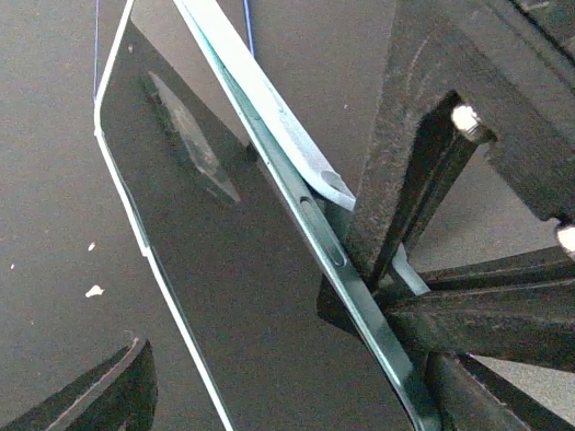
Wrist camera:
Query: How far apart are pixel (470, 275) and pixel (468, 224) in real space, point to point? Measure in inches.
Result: Roughly 2.6 in.
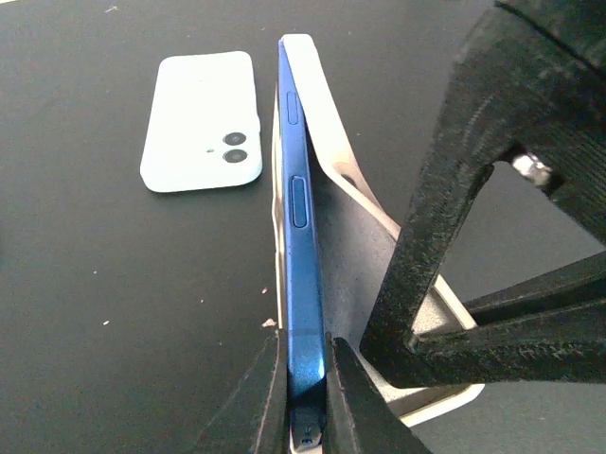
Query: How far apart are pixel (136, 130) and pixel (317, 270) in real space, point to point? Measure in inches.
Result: Roughly 9.4 in.
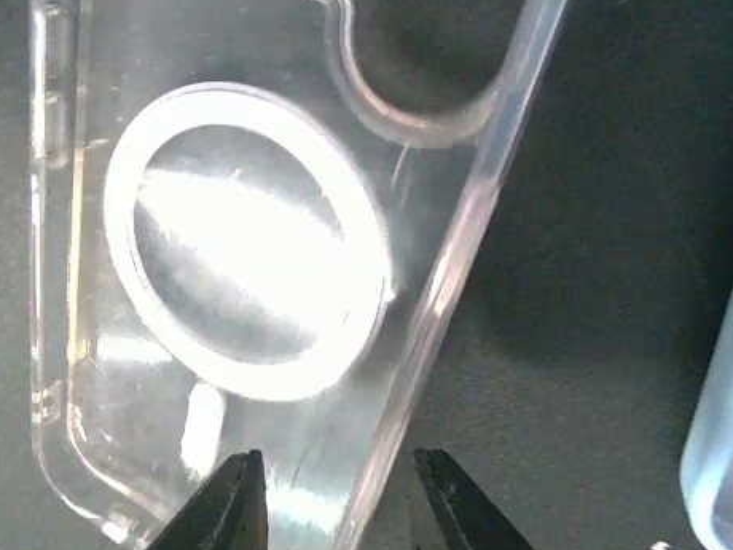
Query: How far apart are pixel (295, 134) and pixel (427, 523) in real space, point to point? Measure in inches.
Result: Roughly 2.4 in.
